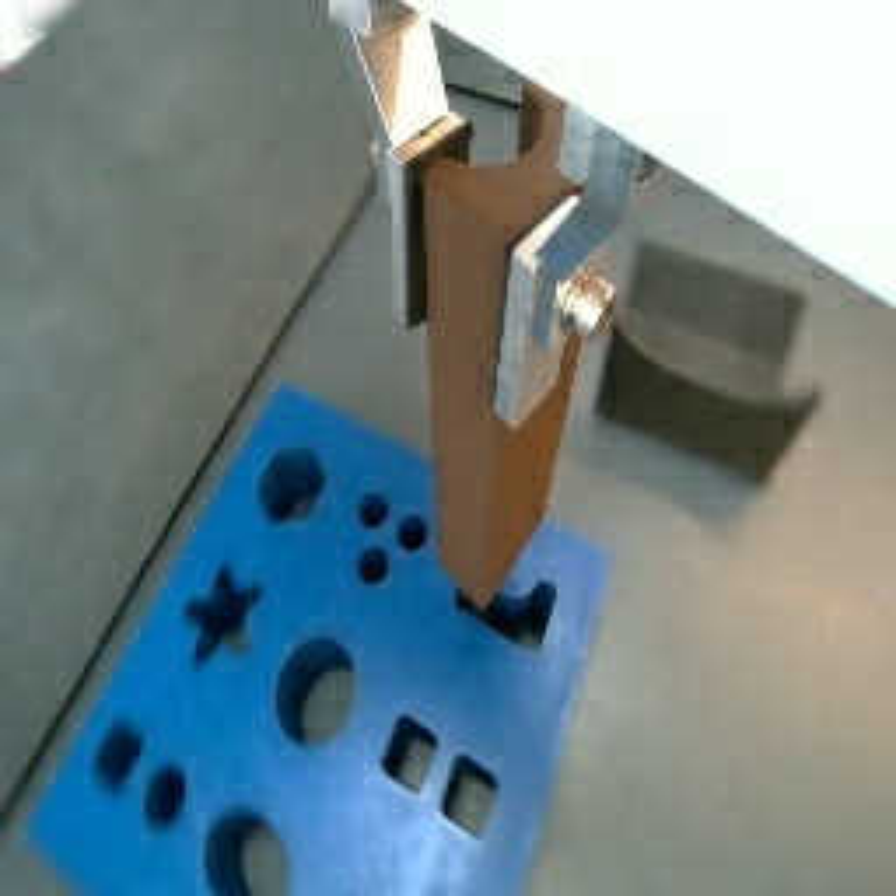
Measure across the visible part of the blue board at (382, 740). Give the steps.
Real size ≈ 22.7 cm
Opposite edges: (148, 619), (540, 822)
Size in the image = √((540 - 148)² + (822 - 619)²) = 441 px
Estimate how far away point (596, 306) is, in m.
0.110
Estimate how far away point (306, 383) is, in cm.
43.1
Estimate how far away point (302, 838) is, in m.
0.260
